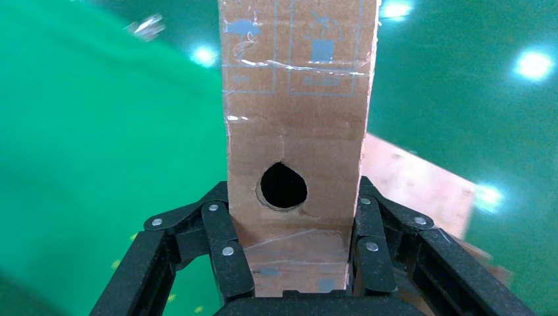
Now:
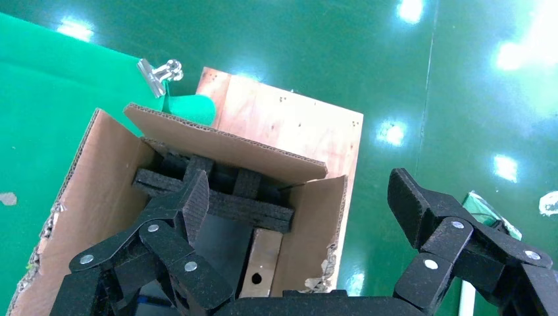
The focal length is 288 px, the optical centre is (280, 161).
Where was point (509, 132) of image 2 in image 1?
out of view
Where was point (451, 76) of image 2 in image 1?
out of view
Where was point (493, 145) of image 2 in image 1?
out of view
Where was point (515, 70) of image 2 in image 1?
out of view
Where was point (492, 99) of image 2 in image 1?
out of view
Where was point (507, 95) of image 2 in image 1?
out of view
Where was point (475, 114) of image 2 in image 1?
out of view
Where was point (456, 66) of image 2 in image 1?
out of view
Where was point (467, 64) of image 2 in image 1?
out of view
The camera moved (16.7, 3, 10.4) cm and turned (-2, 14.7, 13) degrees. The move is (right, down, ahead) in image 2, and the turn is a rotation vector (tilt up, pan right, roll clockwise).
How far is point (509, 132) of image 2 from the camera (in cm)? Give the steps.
Match in image 1: out of view, so can't triangulate
Depth: about 61.5 cm
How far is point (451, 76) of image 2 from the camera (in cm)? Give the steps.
Match in image 1: out of view, so can't triangulate
Depth: about 59.9 cm
